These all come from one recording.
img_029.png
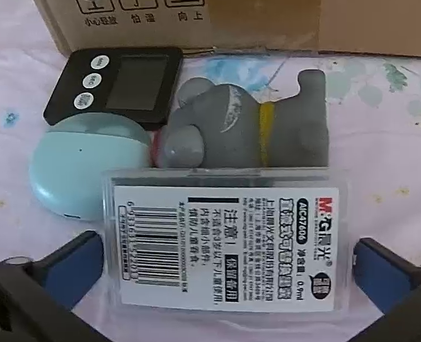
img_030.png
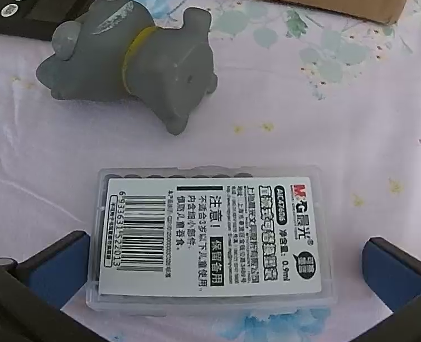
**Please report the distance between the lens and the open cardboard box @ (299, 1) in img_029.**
18.0 cm

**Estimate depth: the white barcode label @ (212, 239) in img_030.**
14.5 cm

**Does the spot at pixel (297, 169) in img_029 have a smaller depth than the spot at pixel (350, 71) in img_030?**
yep

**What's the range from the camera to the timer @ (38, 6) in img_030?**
20.8 cm

